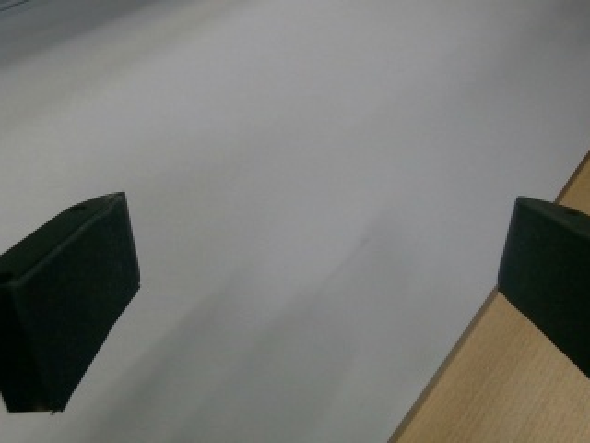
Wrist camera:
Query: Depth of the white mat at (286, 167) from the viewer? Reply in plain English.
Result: The camera sees the white mat at (286, 167) at a depth of 16.4 centimeters.
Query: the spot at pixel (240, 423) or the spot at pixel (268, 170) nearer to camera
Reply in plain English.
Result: Of the spot at pixel (240, 423) and the spot at pixel (268, 170), the lower depth value goes to the spot at pixel (240, 423).
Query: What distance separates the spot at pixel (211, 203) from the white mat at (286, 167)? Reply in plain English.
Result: The real-world distance between the spot at pixel (211, 203) and the white mat at (286, 167) is approximately 3.5 centimeters.
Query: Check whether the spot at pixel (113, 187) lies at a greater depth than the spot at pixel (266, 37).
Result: No
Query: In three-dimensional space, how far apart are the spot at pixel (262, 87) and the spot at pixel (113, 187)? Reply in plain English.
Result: Straight-line distance, the spot at pixel (262, 87) to the spot at pixel (113, 187): 8.1 centimeters.
